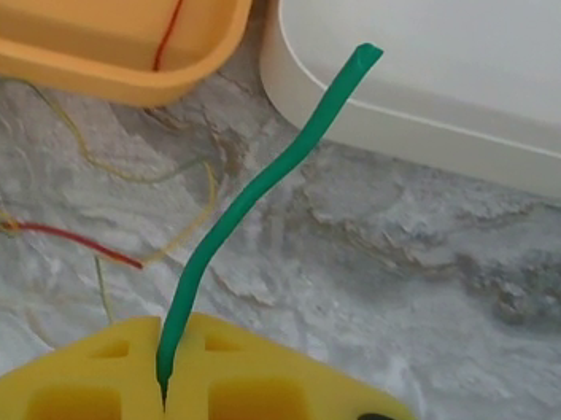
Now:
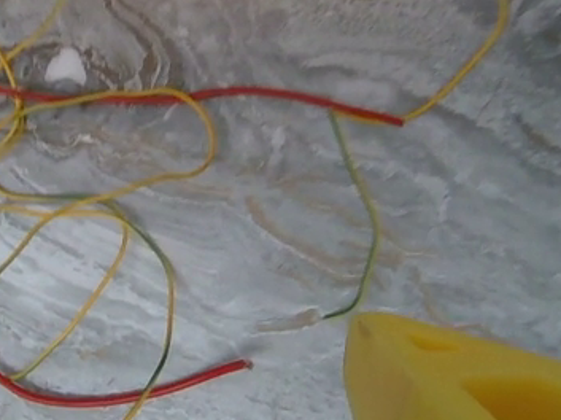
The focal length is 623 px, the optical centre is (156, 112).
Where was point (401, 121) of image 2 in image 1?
[141, 265]
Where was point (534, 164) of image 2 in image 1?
[218, 301]
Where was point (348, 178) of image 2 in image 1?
[100, 302]
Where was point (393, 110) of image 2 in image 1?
[137, 255]
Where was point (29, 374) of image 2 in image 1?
out of view
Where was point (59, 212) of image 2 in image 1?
out of view
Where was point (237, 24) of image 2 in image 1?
[36, 175]
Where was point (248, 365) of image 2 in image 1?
out of view
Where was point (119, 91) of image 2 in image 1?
out of view
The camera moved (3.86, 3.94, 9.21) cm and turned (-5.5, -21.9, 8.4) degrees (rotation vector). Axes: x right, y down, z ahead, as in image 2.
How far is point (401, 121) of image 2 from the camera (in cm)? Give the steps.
In image 1: (141, 265)
Lens distortion: small
With the camera's turn undone = (141, 265) rotated by (5.5, 21.9, -8.4) degrees = (406, 193)
Shift in y = 193 − 121 = 72 px
Pixels from centre = 193 − 112 = 81 px
Depth = (focal length × move down − pixels from centre × move ahead) ÷ shift = (623 × 3.94 − 81 × 9.21) ÷ 72 = (2454.62 − 746.01) ÷ 72 = 1708.61 ÷ 72 = 23.7 cm
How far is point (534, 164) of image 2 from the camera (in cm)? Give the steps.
In image 1: (218, 301)
Lens distortion: small
With the camera's turn undone = (218, 301) rotated by (5.5, 21.9, -8.4) degrees = (503, 226)
Shift in y = 226 − 164 = 62 px
Pixels from centre = 226 − 112 = 114 px
Depth = (focal length × move down − pixels from centre × move ahead) ÷ shift = (623 × 3.94 − 114 × 9.21) ÷ 62 = (2454.62 − 1049.94) ÷ 62 = 1404.68 ÷ 62 = 22.7 cm
